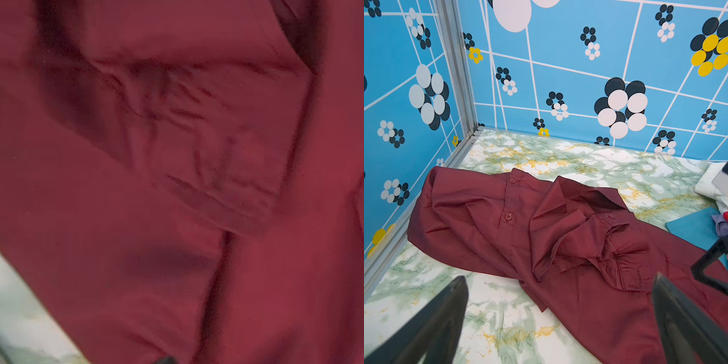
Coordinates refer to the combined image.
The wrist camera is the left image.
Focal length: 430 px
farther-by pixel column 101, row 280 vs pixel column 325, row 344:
0.049 meters
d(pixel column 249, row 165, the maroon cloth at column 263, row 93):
0.028 meters
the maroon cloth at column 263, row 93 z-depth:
0.172 meters
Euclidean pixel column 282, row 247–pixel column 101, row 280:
0.088 meters
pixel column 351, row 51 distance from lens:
0.148 meters
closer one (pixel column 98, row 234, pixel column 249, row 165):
Pixel column 249, row 165
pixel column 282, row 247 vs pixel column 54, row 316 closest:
Pixel column 282, row 247
